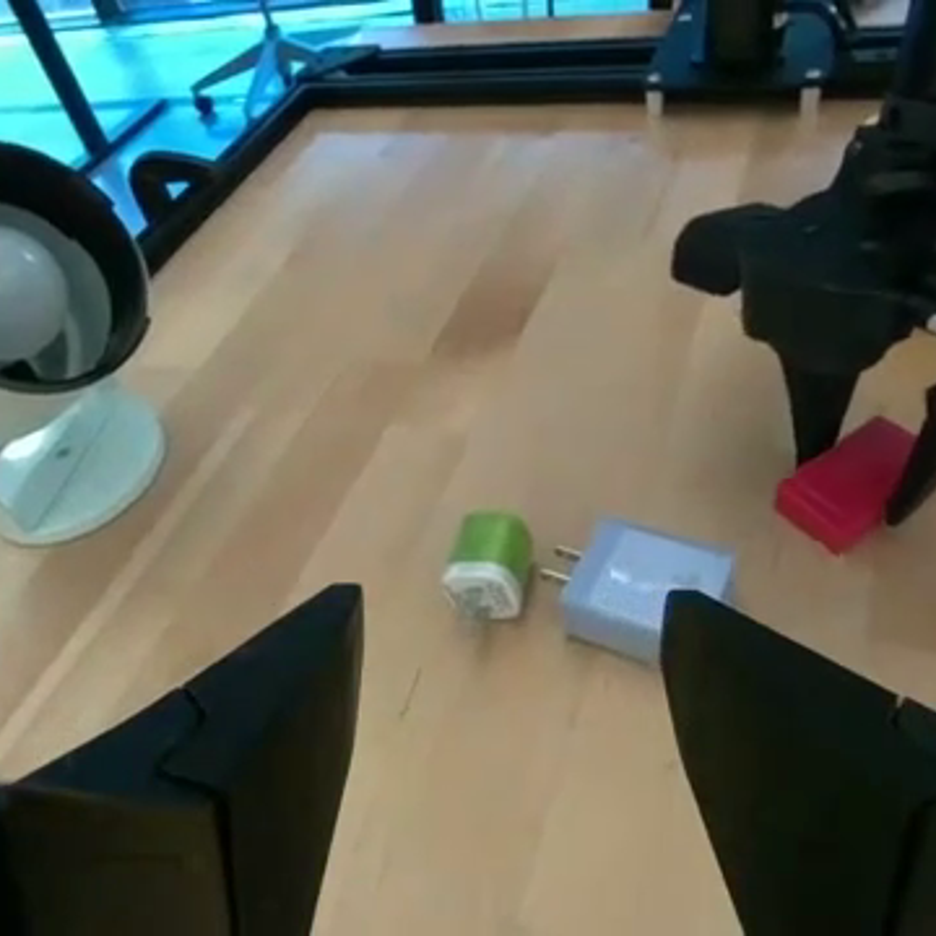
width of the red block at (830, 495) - 32 millimetres
